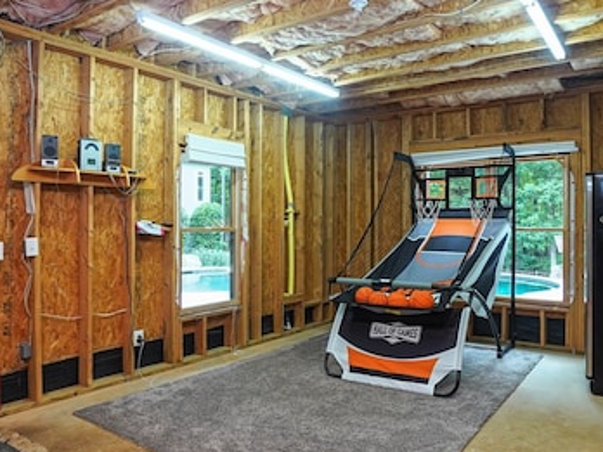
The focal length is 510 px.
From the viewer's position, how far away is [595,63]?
4.80 metres

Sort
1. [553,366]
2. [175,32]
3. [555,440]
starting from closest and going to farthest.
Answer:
[555,440] < [175,32] < [553,366]

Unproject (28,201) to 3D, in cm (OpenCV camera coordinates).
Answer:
(-215, -20, 413)

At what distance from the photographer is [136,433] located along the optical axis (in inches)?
137

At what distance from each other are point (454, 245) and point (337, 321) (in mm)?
1682

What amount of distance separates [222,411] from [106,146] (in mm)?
2495

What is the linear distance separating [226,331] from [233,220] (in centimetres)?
125

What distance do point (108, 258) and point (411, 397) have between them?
2.90 m

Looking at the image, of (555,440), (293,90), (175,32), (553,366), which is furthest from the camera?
(293,90)

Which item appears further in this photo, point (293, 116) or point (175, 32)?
point (293, 116)

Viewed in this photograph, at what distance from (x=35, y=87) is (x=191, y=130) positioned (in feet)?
4.89

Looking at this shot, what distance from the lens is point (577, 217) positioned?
5526 millimetres

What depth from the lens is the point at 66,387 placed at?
4.42 meters

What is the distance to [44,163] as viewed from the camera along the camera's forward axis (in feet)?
13.4

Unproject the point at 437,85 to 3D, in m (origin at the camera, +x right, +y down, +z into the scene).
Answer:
(1.60, -1.65, 5.88)

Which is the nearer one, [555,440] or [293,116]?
[555,440]

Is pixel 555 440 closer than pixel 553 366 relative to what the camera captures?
Yes

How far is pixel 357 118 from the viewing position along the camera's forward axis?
7.07 m

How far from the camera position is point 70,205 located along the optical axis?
14.6ft

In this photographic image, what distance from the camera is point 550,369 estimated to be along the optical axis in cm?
486

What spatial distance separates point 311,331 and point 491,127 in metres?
3.44

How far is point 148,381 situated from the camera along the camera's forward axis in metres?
4.65

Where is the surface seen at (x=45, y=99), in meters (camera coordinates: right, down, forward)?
(-2.10, -1.05, 4.27)
